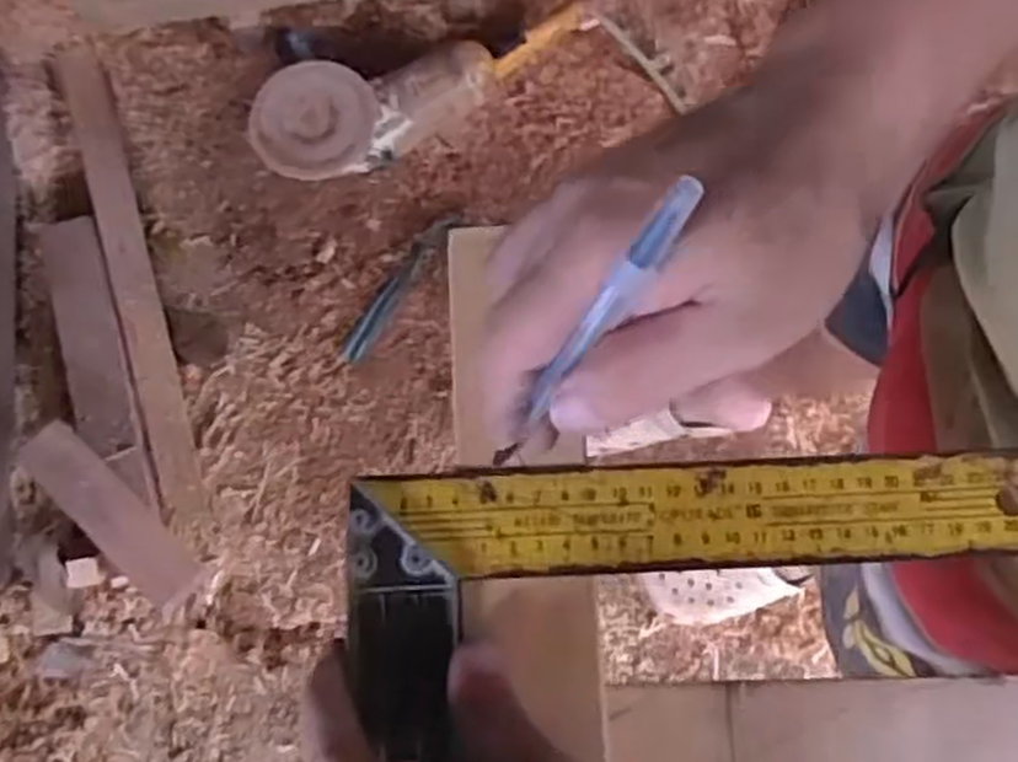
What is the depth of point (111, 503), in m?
1.250
